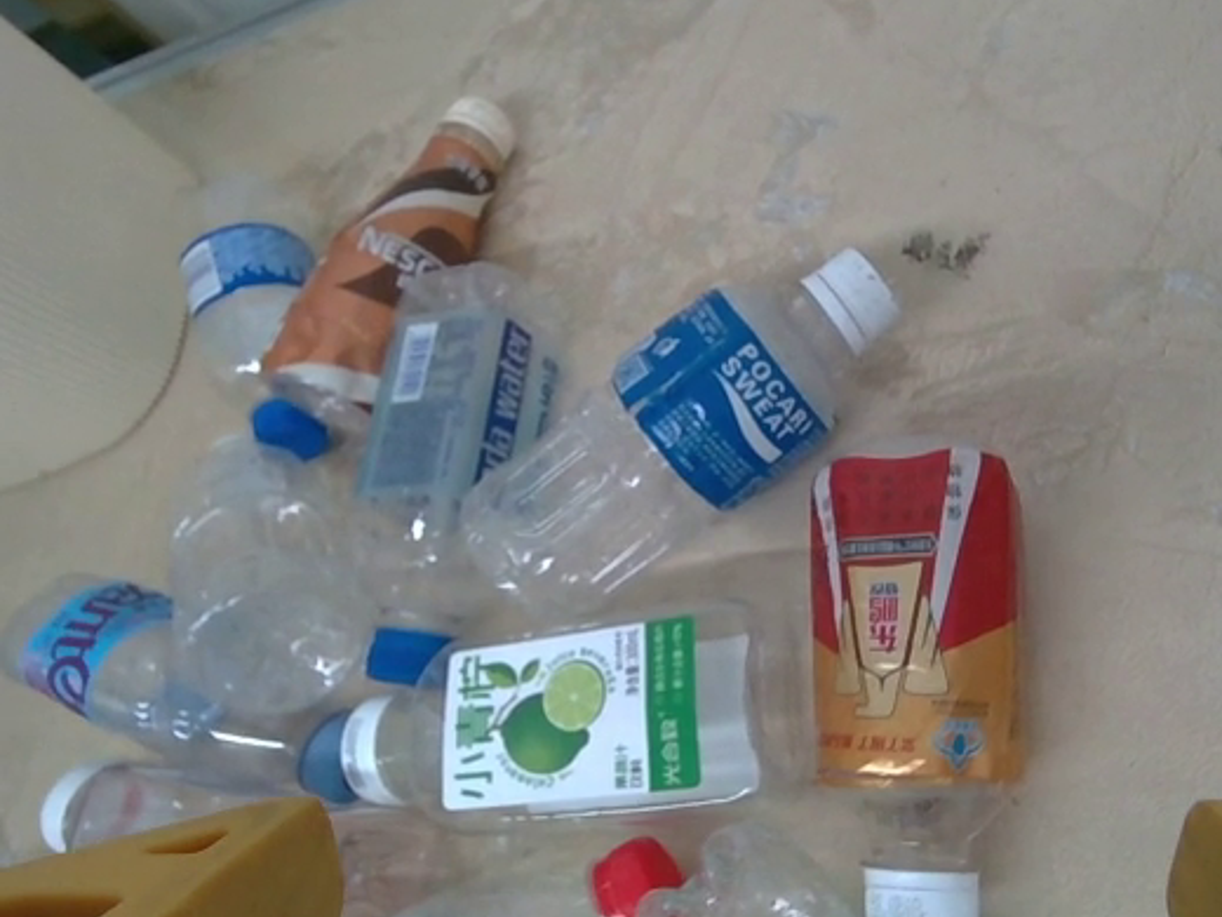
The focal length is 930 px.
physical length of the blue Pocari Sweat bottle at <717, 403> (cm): 15.9
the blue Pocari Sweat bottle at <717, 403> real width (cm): 6.0
